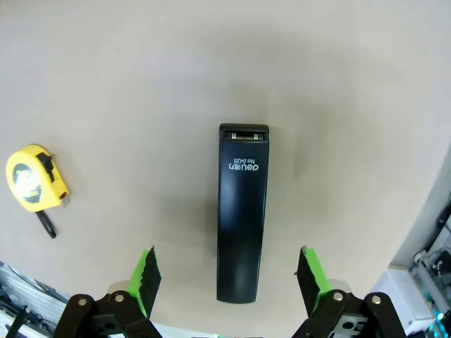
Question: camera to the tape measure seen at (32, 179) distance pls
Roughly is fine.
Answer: about 17 centimeters

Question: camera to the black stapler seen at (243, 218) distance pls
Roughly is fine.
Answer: about 15 centimeters

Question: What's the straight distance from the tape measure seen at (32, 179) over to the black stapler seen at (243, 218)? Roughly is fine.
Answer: about 18 centimeters

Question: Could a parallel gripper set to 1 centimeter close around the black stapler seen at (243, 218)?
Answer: no

